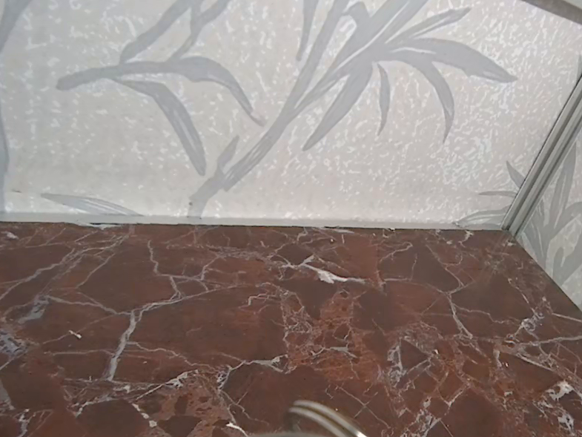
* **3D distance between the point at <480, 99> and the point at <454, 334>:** 365 millimeters
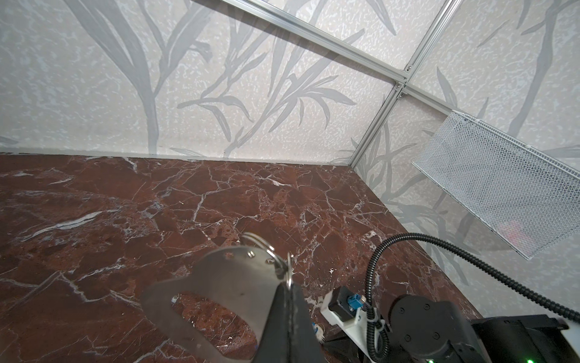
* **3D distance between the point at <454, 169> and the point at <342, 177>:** 365 millimeters
